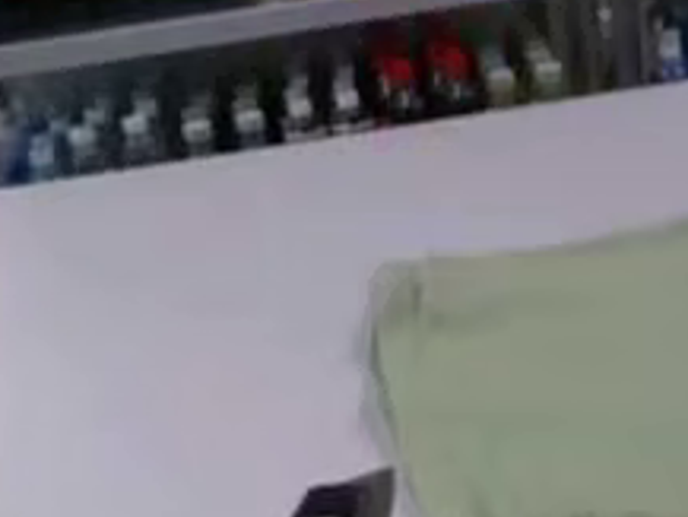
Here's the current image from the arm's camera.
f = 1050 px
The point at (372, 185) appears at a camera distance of 59.3 centimeters.
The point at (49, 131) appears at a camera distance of 155.5 centimeters.
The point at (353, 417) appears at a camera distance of 39.5 centimeters.
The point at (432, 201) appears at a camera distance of 55.7 centimeters.
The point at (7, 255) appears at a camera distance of 59.2 centimeters.
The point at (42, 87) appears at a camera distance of 172.7 centimeters.
